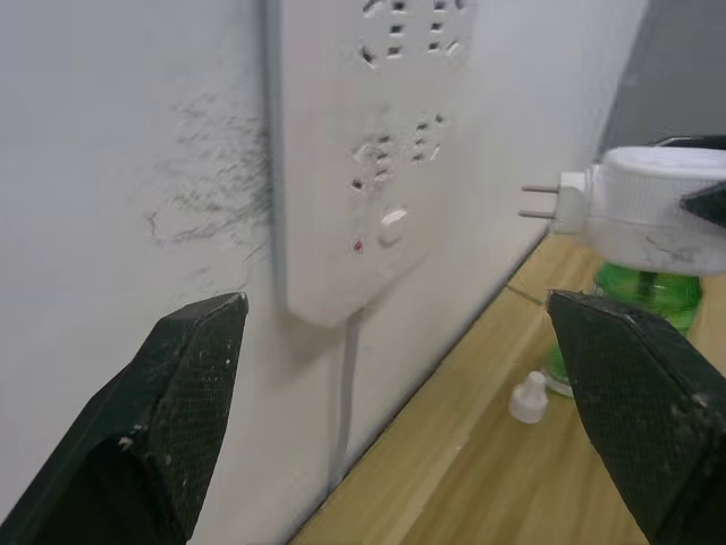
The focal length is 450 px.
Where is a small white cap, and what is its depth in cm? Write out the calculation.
Position in the image: (528, 403)
Edge pixels: (528, 374), (528, 422)
Span in the image = 422 - 374 = 48 px
Real span ≈ 4.0 cm
Distance = focal length * real span / span in the image = 450 * 4.0 / 48 = 37.5 cm
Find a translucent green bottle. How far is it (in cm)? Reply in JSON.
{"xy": [672, 295], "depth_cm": 22.4}
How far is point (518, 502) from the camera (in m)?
0.305
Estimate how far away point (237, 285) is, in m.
0.160
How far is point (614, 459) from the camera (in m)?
0.076
